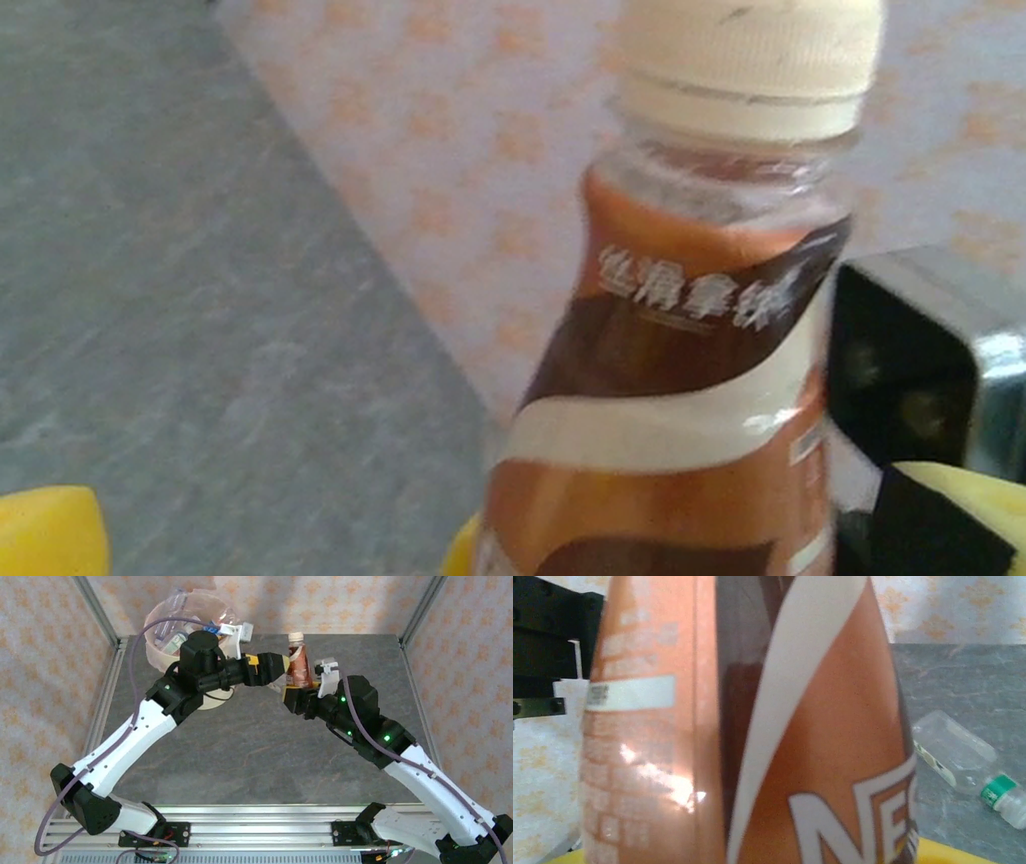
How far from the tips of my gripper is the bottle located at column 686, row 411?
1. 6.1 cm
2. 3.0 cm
2
